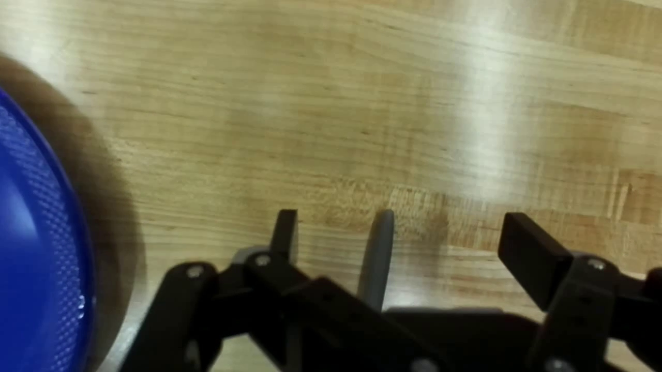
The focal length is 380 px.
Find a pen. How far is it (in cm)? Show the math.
Location: (379, 258)
Endpoints: (363, 256), (390, 261)
Size in pixels = √((390 − 363)² + (261 − 256)²) = 27 px
Physical size ≈ 1.3 cm
Depth = focal length × physical size / size in pixels = 380 × 1.3 / 27 = 18.3 cm
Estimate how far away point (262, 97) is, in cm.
17.5
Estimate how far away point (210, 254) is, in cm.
18.2
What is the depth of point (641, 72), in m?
0.187
